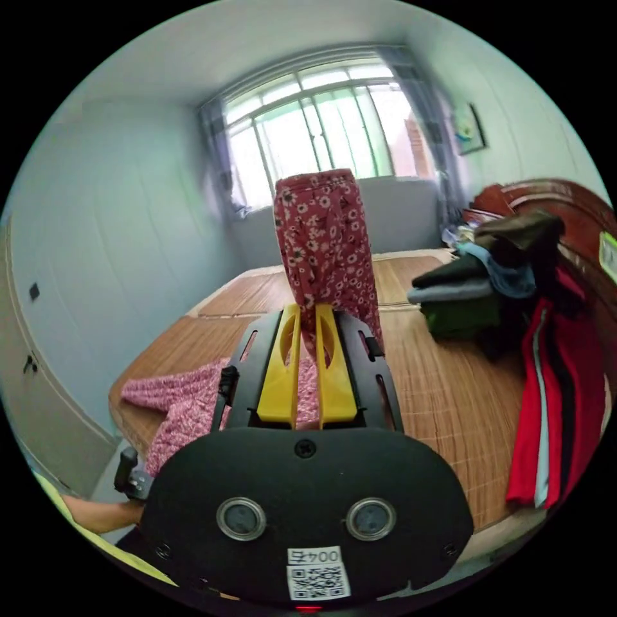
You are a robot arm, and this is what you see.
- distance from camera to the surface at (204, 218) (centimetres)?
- Around 185.6 centimetres
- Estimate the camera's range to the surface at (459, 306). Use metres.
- Around 0.459 metres
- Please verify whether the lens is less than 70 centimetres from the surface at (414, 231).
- Nope
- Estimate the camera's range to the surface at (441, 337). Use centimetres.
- Around 51.3 centimetres
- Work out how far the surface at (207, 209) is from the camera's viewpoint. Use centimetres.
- Around 188.1 centimetres
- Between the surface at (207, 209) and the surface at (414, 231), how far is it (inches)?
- Around 101.3 inches
